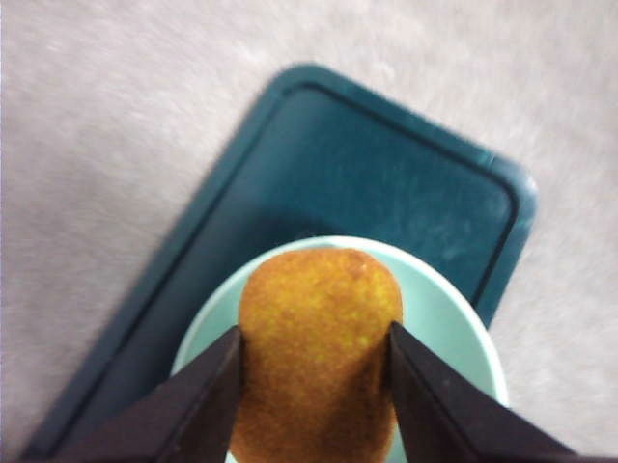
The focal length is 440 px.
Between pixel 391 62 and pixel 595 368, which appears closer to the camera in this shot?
pixel 595 368

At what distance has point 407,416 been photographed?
0.10 metres

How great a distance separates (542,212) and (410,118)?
9.0 centimetres

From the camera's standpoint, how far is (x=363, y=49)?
0.27m

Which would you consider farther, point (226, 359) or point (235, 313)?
point (235, 313)

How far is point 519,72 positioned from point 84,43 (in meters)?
0.26

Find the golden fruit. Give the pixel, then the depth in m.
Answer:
[320,347], 0.108 m

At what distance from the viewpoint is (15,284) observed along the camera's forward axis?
222 millimetres

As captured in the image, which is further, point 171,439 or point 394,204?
point 394,204

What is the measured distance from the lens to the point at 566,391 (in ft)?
0.72

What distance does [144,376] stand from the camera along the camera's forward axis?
211 mm

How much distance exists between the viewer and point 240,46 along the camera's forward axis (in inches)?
10.45

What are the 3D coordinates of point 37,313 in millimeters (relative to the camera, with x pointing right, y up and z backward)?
(-139, -40, -219)

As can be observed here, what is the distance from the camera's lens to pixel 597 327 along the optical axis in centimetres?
23.0

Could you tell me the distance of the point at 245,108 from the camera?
25.4 centimetres

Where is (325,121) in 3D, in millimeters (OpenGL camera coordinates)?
(5, 64, -252)

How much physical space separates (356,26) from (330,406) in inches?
9.40

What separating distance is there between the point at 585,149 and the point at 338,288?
218 mm
